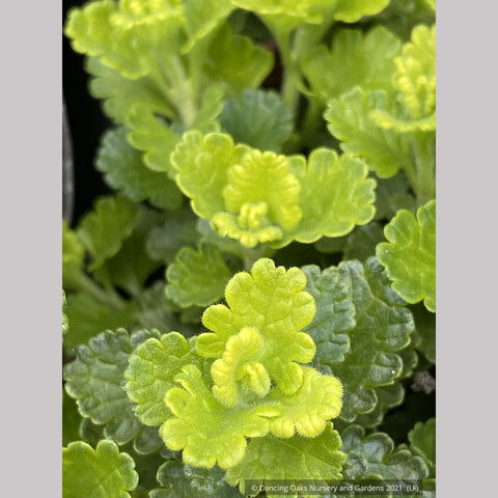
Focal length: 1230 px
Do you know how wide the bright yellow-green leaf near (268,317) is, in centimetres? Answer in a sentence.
The bright yellow-green leaf near (268,317) measures 1.7 centimeters across.
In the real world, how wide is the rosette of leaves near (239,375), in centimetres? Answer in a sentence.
To fit around the rosette of leaves near (239,375), the fingers should spread 2.9 centimeters.
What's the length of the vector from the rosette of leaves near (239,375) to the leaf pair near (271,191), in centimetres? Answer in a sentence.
Measured point to point, the rosette of leaves near (239,375) and the leaf pair near (271,191) are 3.3 centimeters apart.
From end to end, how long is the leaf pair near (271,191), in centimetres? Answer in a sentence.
At its longest, the leaf pair near (271,191) measures roughly 3.1 centimeters.
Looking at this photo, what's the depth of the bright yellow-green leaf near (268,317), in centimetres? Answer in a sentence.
The camera's distance to the bright yellow-green leaf near (268,317) comes out to 17.2 centimeters.
